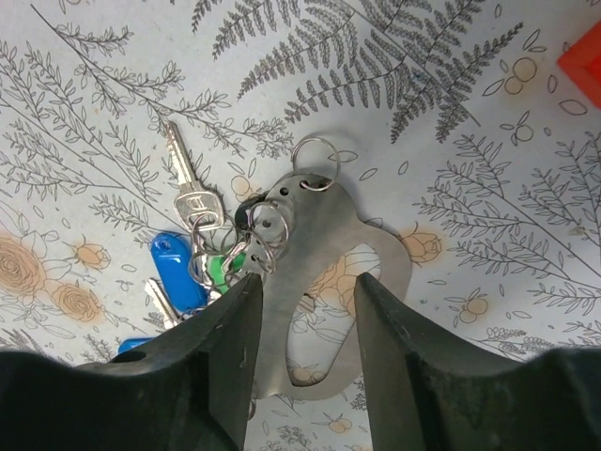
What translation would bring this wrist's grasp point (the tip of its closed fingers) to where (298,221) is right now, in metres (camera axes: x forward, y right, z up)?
(0.041, -0.004, 0.022)

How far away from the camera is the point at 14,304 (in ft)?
0.825

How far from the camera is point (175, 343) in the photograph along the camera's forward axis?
0.083m

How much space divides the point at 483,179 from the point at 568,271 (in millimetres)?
62

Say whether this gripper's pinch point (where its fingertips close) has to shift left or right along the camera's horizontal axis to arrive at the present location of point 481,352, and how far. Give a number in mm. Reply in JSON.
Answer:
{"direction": "right", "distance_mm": 33}

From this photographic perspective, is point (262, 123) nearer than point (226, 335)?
No

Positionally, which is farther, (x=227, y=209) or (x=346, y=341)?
(x=346, y=341)

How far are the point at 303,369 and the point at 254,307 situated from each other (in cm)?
12.0

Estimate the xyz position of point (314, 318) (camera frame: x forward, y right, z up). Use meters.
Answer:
(0.218, 0.007, -0.050)

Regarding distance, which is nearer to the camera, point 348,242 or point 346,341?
point 348,242

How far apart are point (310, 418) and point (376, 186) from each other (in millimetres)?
160

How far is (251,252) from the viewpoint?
20.2cm

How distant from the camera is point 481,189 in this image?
172 mm

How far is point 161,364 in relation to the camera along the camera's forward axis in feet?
0.222

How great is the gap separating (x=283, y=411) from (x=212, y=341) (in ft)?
0.640

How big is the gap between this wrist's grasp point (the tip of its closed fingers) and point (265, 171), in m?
0.060

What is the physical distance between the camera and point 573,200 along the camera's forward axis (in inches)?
6.61

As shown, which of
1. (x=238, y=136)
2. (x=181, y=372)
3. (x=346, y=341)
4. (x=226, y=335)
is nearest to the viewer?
(x=181, y=372)

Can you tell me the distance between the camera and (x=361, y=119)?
6.61 inches

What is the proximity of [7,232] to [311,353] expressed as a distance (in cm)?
18.2

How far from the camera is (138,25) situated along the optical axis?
166 millimetres

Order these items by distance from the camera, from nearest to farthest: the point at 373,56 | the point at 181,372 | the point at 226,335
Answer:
the point at 181,372 < the point at 226,335 < the point at 373,56

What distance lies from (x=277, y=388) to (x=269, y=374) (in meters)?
0.013

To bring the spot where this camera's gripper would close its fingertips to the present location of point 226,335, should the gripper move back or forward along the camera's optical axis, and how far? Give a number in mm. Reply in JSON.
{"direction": "back", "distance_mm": 59}

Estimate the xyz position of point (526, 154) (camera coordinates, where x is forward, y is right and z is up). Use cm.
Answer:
(16.3, 9.2, 2.9)

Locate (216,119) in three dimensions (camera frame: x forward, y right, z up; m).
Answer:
(0.178, -0.037, 0.046)

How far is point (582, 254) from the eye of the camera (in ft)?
0.582
